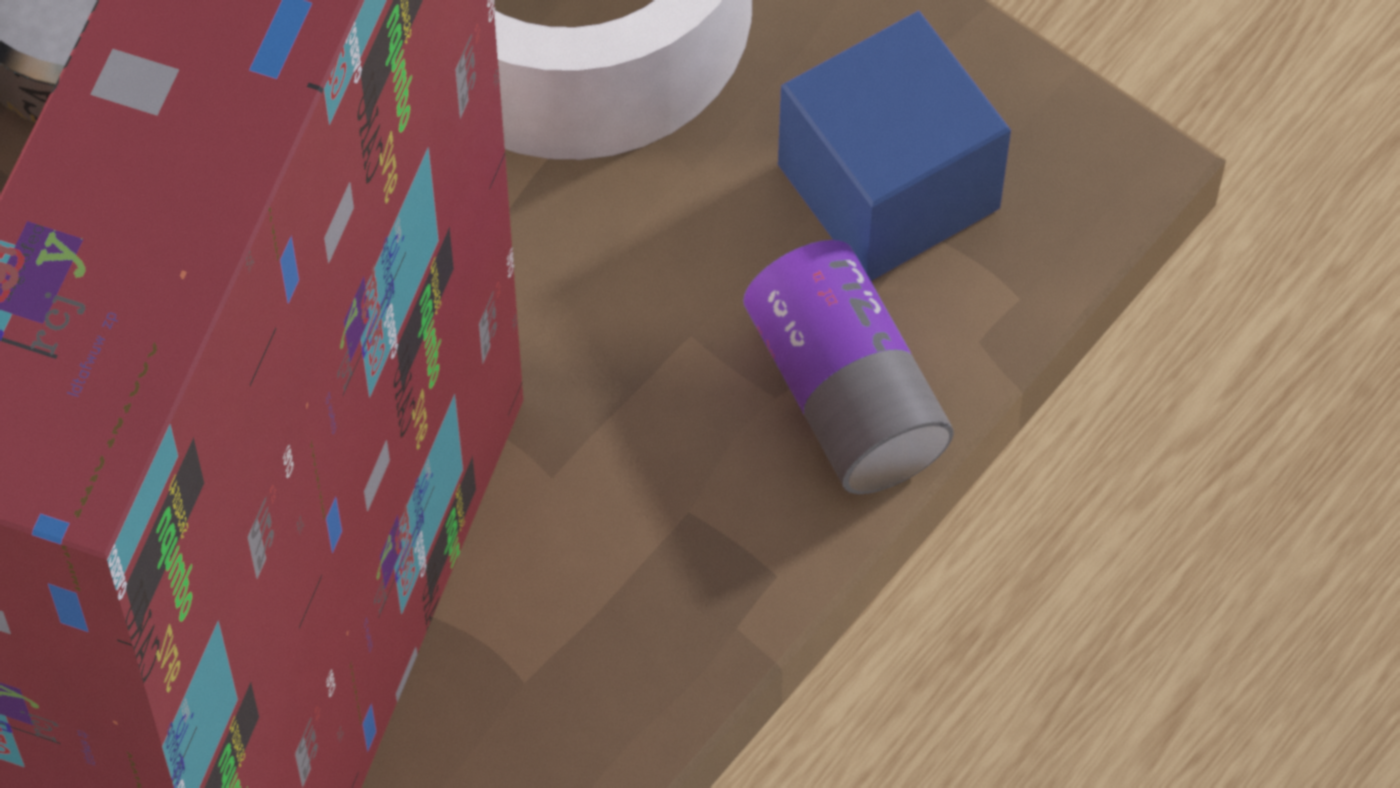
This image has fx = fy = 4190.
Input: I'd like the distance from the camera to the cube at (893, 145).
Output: 112.2 centimeters
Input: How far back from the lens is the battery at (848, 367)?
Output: 110.5 centimeters
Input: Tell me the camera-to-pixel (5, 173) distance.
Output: 116.8 centimeters
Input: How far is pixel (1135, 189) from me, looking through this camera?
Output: 116.7 centimeters
